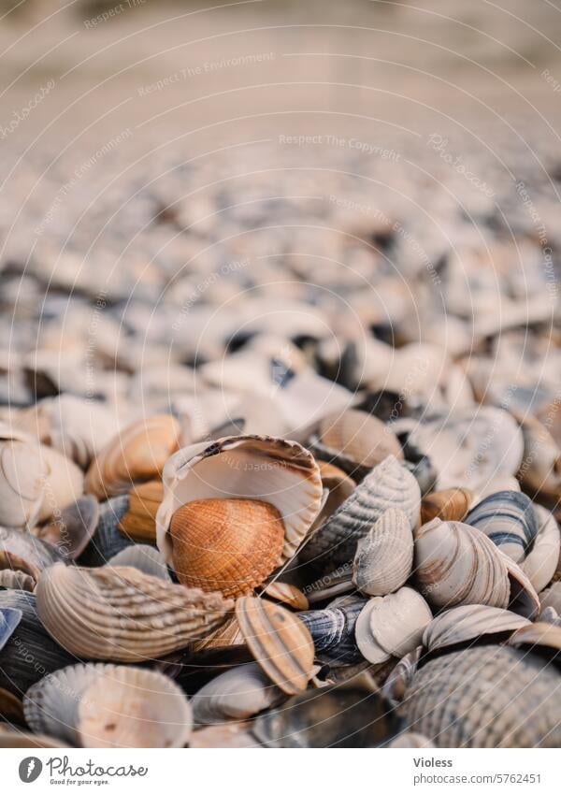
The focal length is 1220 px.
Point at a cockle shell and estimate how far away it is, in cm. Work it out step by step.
Position in the image: (123, 612)
Edge pixels: (37, 604), (222, 621)
Apparent span = √((222 − 37)² + (621 − 604)²) = 186 px
Real span ≈ 3.6 cm
Distance from the camera = focal length × real span / apparent span = 1220 × 3.6 / 186 = 23.6 cm
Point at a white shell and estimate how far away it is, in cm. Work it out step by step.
Position in the image: (246, 481)
Edge pixels: (164, 481), (321, 483)
Apparent span = √((321 − 164)² + (483 − 481)²) = 157 px
Real span ≈ 3.2 cm
Distance from the camera = focal length × real span / apparent span = 1220 × 3.2 / 157 = 24.9 cm
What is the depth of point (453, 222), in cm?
27.9
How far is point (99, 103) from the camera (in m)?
0.275
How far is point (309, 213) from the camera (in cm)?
27.8
